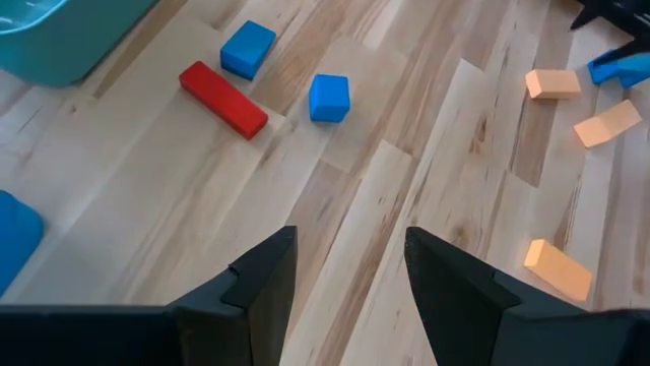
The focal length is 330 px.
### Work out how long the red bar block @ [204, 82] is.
approximately 77 millimetres

